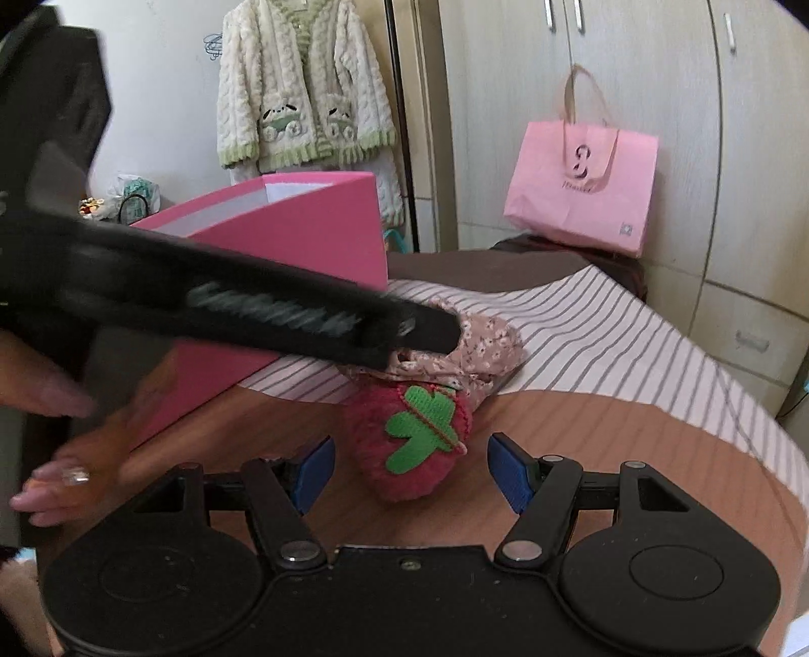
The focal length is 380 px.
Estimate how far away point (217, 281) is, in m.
0.081
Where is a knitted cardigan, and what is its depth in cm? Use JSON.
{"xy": [302, 85], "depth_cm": 86.2}
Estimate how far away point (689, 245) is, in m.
0.651
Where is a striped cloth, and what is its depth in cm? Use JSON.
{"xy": [591, 338], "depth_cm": 27.1}
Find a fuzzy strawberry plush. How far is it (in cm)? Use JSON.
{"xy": [408, 432], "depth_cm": 15.5}
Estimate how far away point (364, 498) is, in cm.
16.8
